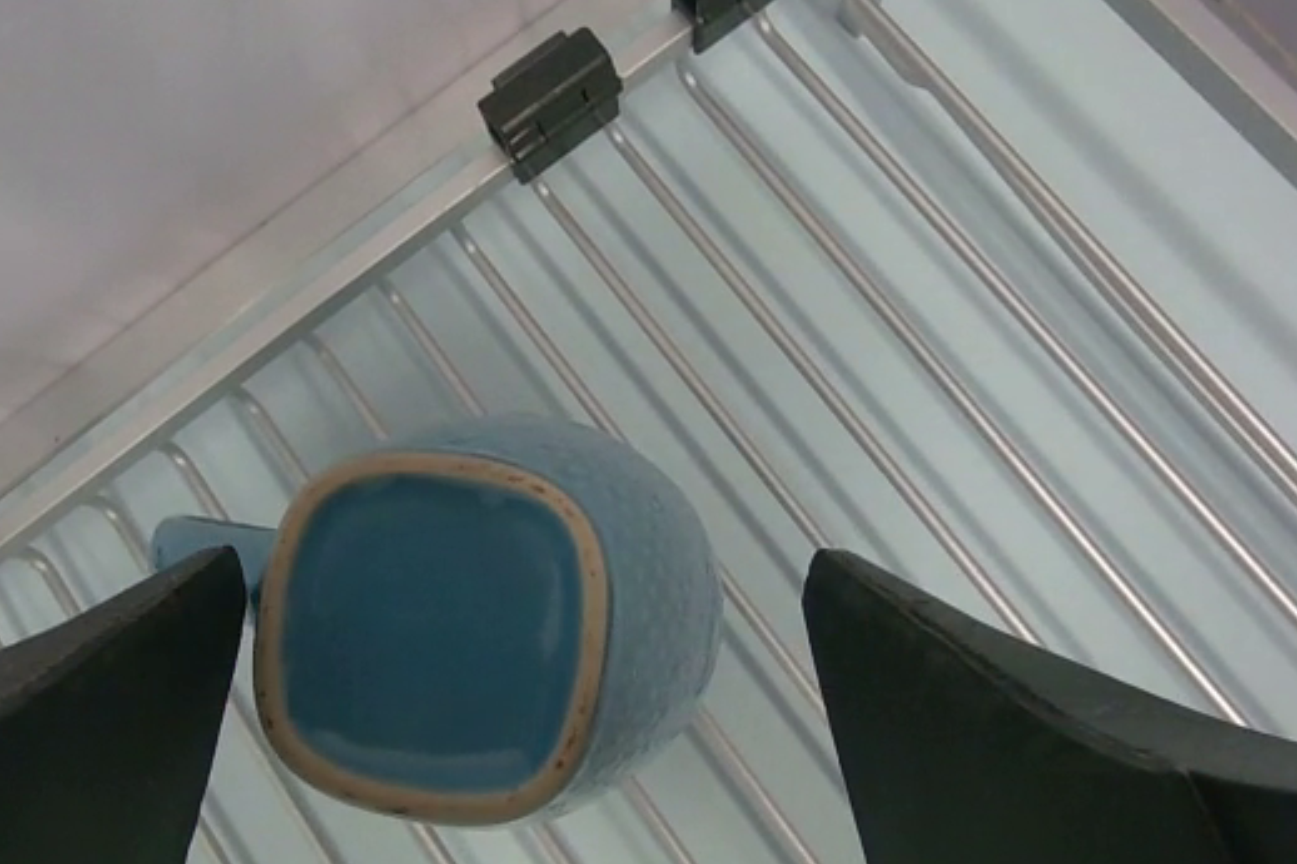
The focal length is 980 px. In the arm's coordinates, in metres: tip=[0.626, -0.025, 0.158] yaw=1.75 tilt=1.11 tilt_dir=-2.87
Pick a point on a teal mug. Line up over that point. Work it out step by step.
Teal mug: at (444, 627)
Where the gripper would land: (521, 570)
Gap right in the image ~ -0.009 m
Gap up in the image ~ -0.009 m
Image right, in the arm's axes = (cos(yaw), sin(yaw)) = (cos(1.75), sin(1.75)) = (-0.178, 0.984)
Image up, in the arm's axes = (-sin(yaw), cos(yaw)) = (-0.984, -0.178)
Move = gap right * image right + gap up * image up = -0.009 * (-0.178, 0.984) + (-0.009) * (-0.984, -0.178) = (0.010, -0.007) m
Goal = tip + move = (0.626, -0.025) + (0.010, -0.007) = (0.636, -0.032) m
Distance to move = sqrt(0.010**2 + (-0.007)**2) = 0.012 m
Lined up before the move (within 0.02 m)? 0.012 < 0.02, so yes
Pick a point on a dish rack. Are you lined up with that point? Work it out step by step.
Dish rack: at (920, 354)
Where the gripper would land: (521, 570)
Gap right in the image ~ 0.088 m
Gap up in the image ~ 0.071 m
Image right, in the arm's axes = (cos(yaw), sin(yaw)) = (cos(1.75), sin(1.75)) = (-0.178, 0.984)
Image up, in the arm's axes = (-sin(yaw), cos(yaw)) = (-0.984, -0.178)
Move = gap right * image right + gap up * image up = 0.088 * (-0.178, 0.984) + 0.071 * (-0.984, -0.178) = (-0.086, 0.074) m
Goal = tip + move = (0.626, -0.025) + (-0.086, 0.074) = (0.540, 0.049) m
Distance to move = sqrt((-0.086)**2 + 0.074**2) = 0.113 m
Lined up (within 0.02 m)? 0.113 >= 0.02, so no
